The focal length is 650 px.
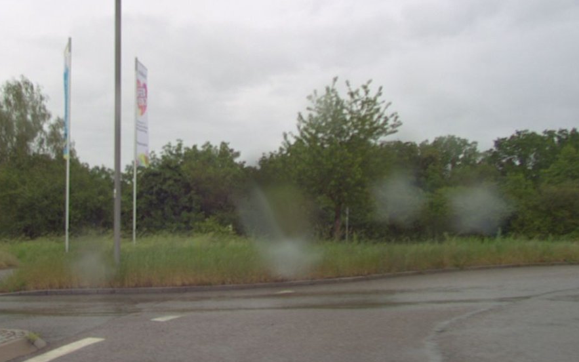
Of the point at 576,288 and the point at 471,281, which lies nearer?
the point at 576,288

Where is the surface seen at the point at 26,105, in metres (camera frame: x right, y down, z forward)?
(-19.71, -5.64, 47.11)

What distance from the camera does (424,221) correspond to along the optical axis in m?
55.9

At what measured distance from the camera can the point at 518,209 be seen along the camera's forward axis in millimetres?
54186

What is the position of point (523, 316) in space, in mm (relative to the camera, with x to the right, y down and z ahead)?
(3165, 1844, 9805)

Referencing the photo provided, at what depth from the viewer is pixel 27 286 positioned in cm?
1311

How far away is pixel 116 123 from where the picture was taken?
14.3 m

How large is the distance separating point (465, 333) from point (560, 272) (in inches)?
378

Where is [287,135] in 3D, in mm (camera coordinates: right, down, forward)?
(-177, -1854, 28275)

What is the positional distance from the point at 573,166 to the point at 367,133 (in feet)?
191

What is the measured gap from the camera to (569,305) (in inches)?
430

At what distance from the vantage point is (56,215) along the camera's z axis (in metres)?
37.2

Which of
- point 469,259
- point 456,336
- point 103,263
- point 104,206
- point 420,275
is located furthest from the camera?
point 104,206

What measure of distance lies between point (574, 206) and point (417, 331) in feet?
176

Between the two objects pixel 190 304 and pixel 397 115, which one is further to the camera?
pixel 397 115

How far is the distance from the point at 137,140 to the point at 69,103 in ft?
12.5

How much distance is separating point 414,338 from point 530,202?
50814mm

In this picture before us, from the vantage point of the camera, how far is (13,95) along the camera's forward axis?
148ft

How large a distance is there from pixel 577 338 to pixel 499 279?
798cm

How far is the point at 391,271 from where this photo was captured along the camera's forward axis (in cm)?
1656

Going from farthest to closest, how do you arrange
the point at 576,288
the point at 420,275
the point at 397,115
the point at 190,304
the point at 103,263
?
the point at 397,115 > the point at 420,275 > the point at 103,263 > the point at 576,288 > the point at 190,304

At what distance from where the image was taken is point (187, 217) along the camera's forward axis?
157 feet
